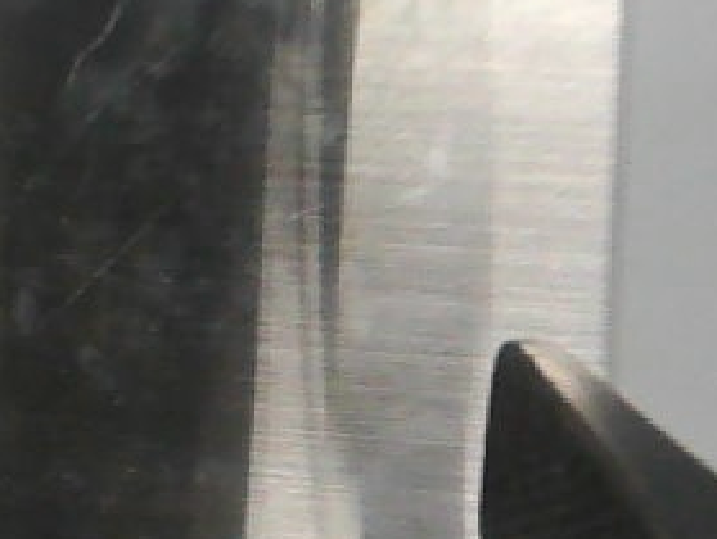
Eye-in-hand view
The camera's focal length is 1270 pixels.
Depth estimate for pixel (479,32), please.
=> 20cm
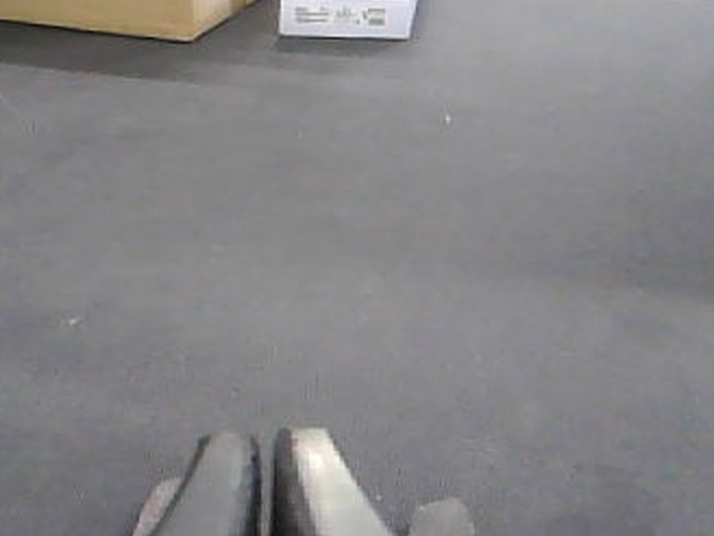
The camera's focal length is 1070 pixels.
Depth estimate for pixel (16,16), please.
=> 117cm
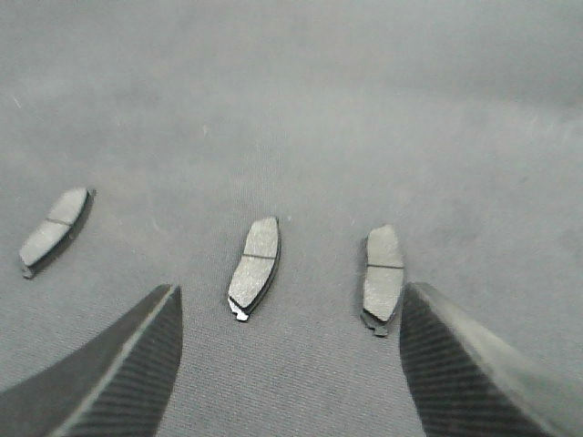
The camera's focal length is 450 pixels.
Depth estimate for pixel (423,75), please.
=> 62cm
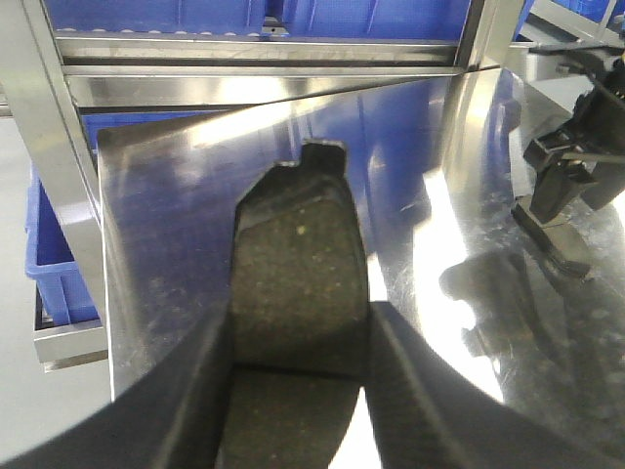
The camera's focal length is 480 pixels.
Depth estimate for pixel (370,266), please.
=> 43cm
